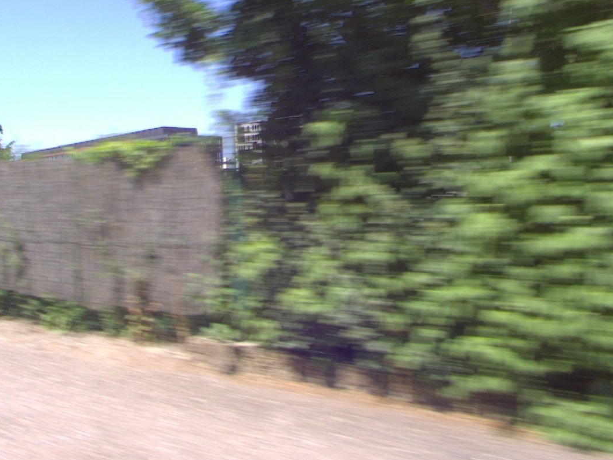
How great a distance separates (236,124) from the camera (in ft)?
13.1

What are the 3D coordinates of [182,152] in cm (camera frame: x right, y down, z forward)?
(-106, -63, 476)

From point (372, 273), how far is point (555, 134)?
4.28ft

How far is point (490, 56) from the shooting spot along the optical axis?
3.65m

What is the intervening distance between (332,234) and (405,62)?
46.5 inches

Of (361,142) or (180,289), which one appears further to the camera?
(180,289)

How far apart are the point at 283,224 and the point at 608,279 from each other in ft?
7.00

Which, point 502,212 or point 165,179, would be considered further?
point 165,179

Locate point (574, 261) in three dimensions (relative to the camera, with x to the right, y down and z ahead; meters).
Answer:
(1.43, 0.16, 3.26)

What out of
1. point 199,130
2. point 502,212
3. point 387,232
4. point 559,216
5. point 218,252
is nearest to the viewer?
point 559,216

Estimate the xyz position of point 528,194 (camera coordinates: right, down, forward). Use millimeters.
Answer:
(1155, -187, 3168)

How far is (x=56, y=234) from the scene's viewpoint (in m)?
5.59

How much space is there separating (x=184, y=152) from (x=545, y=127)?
11.5 ft

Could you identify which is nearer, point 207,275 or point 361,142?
point 361,142

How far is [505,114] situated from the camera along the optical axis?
3180 millimetres

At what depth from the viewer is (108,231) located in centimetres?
526

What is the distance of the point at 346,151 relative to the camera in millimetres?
3845

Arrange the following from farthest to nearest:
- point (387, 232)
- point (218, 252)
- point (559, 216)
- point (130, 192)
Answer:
point (130, 192), point (218, 252), point (387, 232), point (559, 216)

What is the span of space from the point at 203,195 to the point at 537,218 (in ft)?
8.40

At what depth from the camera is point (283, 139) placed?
14.0 feet

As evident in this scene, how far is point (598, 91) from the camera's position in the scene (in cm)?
313

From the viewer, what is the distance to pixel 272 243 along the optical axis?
4239mm

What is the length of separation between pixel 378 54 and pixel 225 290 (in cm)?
228
